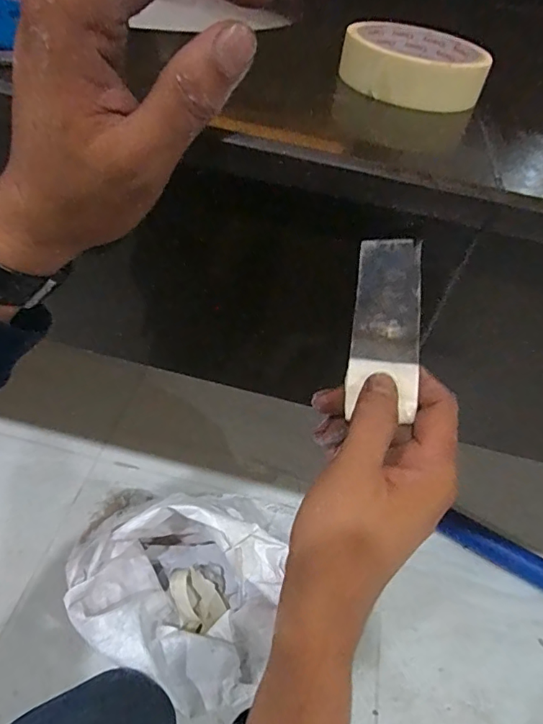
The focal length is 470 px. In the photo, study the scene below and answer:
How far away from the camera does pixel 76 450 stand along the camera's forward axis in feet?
3.251

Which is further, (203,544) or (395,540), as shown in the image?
(203,544)

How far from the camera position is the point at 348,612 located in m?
0.221

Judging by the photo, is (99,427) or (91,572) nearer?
(91,572)

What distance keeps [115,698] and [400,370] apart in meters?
0.511

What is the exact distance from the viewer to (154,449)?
1.026 meters

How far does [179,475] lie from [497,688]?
67.8 cm

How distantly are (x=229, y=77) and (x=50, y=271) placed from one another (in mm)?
128

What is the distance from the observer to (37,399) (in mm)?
1026

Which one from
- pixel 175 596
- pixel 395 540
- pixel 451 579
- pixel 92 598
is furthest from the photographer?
pixel 451 579

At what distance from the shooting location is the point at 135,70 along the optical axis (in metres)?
0.174

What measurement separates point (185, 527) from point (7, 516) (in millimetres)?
371

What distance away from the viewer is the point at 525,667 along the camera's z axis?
81.2 cm

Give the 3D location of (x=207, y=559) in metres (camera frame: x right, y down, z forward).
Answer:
(-0.108, 0.333, 0.798)

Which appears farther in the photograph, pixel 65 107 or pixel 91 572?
pixel 91 572

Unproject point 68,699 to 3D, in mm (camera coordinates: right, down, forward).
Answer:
(-224, 371, 521)

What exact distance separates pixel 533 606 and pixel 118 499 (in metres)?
0.771

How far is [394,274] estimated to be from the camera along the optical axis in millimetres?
258

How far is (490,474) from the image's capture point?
1.056 m

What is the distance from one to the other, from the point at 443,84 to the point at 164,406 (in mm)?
895

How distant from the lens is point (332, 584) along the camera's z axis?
0.728 feet

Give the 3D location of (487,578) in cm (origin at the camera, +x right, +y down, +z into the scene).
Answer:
(40.7, 41.0, 89.5)

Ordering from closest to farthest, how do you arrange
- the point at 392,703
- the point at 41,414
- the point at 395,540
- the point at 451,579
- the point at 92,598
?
the point at 395,540 → the point at 92,598 → the point at 392,703 → the point at 451,579 → the point at 41,414
